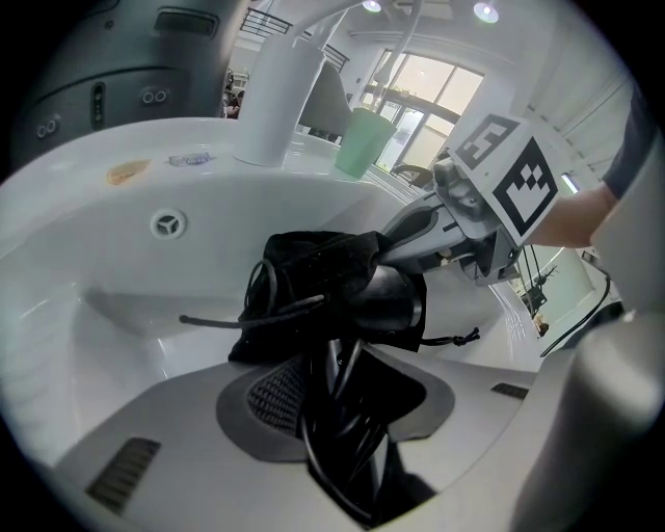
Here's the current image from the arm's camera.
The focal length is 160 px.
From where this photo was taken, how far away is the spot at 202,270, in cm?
That's 12.6 cm.
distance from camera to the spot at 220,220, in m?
Its depth is about 0.115 m.
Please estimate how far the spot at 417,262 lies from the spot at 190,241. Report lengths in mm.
Around 199 mm.
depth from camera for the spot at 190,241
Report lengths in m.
Close to 0.104 m.
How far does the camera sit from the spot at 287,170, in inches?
The camera is 5.3 in from the spot at 287,170.
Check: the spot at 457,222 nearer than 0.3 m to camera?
Yes
